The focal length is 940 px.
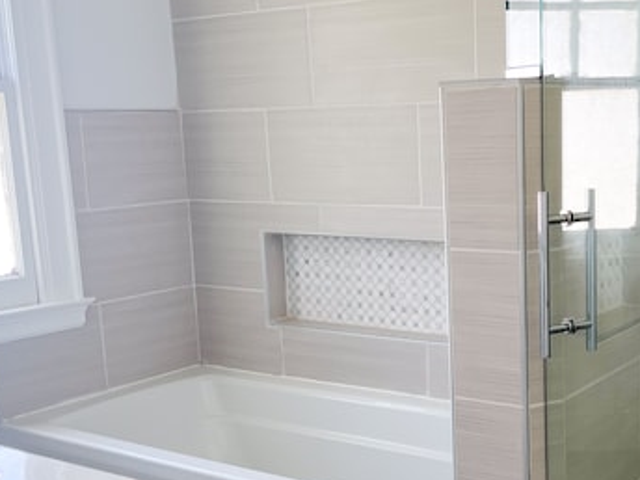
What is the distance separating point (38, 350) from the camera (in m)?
3.04

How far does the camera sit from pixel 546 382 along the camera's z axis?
1812 mm

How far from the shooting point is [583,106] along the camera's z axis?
6.12 ft

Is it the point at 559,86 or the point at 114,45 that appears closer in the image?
the point at 559,86

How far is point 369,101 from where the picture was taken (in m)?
2.89

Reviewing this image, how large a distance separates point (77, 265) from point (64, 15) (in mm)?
779

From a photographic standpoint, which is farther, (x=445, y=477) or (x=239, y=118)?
(x=239, y=118)

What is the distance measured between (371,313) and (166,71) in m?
1.11

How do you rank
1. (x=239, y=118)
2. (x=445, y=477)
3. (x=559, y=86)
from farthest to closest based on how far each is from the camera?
(x=239, y=118) → (x=445, y=477) → (x=559, y=86)

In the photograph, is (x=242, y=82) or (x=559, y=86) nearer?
(x=559, y=86)

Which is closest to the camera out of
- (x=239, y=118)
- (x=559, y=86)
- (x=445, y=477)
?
(x=559, y=86)

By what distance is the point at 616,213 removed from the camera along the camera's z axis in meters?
1.95

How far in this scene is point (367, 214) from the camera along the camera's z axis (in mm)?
2956

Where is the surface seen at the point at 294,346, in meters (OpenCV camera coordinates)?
(-0.08, 0.37, 3.22)

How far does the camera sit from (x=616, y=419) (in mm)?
2012

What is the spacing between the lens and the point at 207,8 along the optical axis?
10.7 feet

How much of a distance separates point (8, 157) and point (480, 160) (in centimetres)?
170

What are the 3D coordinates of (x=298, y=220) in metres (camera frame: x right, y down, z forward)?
(-0.07, -0.06, 3.14)

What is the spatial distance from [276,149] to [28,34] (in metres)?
0.82

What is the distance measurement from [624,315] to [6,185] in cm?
191

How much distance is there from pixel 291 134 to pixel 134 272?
724 millimetres

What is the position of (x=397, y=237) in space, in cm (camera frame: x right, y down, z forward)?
(24, -1, 290)

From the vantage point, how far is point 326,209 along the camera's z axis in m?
3.06
